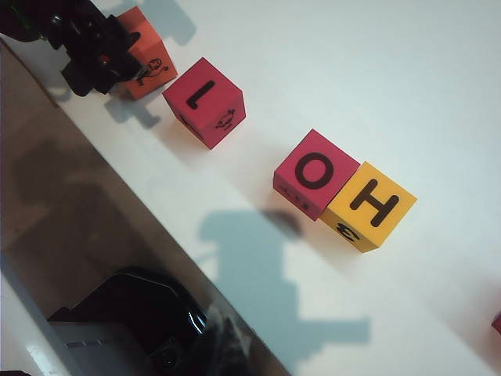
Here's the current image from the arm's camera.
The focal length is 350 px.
Fingertips to the yellow block seen at x=371, y=203, what's the distance?
(a) 20.9 centimeters
(b) 60.9 centimeters
(c) 35.7 centimeters
(a) 20.9 centimeters
